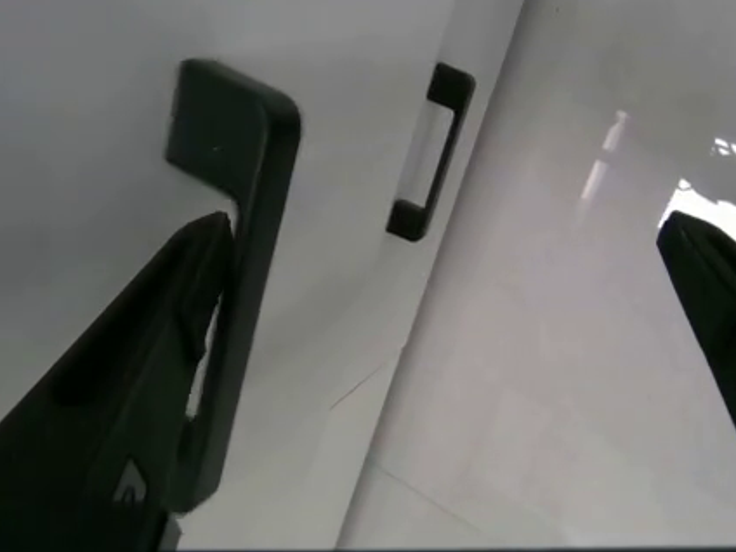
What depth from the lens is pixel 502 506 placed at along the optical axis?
59.9 centimetres

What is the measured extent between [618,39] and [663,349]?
0.862 ft

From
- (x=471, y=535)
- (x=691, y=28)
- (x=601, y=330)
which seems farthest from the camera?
(x=471, y=535)

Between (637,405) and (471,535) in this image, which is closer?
(637,405)

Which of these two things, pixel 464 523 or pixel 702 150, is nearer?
pixel 702 150

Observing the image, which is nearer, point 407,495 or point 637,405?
point 637,405

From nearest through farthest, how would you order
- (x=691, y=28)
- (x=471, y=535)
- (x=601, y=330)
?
1. (x=691, y=28)
2. (x=601, y=330)
3. (x=471, y=535)

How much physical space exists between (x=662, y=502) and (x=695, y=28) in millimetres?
415

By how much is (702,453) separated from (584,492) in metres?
0.118

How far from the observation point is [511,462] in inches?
22.85

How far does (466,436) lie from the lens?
0.597 metres

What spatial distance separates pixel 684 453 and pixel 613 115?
307mm

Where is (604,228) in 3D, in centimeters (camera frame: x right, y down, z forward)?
(20.5, -4.1, 47.8)

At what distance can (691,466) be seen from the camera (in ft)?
1.626

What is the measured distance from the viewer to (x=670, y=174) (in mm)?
443

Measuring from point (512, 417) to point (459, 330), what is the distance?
104mm

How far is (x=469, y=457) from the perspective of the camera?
603 mm

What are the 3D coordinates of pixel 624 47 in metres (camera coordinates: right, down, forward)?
(0.204, -0.182, 0.437)

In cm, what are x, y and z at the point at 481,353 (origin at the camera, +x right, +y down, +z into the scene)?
(11.4, 7.7, 56.5)

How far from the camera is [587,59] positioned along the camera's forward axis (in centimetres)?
45.2

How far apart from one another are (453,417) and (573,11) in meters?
0.400

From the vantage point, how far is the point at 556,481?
0.561m

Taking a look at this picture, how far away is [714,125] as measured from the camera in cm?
42.0
